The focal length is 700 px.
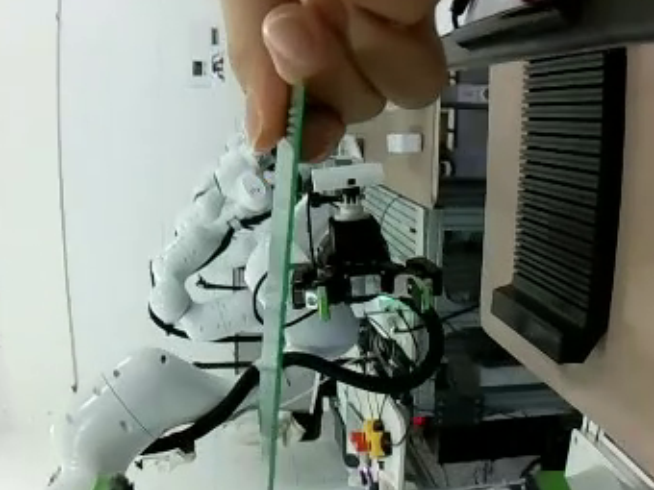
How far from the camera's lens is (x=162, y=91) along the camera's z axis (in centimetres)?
471.8

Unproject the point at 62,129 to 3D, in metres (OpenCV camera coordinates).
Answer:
(-1.879, -0.842, 4.662)

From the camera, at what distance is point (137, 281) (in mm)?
4981

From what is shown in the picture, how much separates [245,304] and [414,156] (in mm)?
634

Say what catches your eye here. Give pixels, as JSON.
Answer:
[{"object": "PCB", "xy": [281, 291]}]

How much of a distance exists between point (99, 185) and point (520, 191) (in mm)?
4438

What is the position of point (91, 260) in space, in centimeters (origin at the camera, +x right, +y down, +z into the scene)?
(-173.0, 10.2, 489.4)

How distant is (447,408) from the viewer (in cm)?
199.3

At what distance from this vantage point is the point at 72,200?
4775mm

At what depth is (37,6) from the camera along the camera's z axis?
4463 mm

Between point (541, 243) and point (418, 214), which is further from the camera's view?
point (418, 214)

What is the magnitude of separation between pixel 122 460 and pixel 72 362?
4.59 m

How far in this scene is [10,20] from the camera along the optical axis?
4.44 metres

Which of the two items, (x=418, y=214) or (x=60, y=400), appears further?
(x=60, y=400)

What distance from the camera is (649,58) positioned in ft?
1.76

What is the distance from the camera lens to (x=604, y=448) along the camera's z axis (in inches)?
33.86

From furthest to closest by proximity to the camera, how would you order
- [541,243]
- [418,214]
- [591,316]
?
[418,214] → [541,243] → [591,316]

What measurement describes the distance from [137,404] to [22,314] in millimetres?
4592
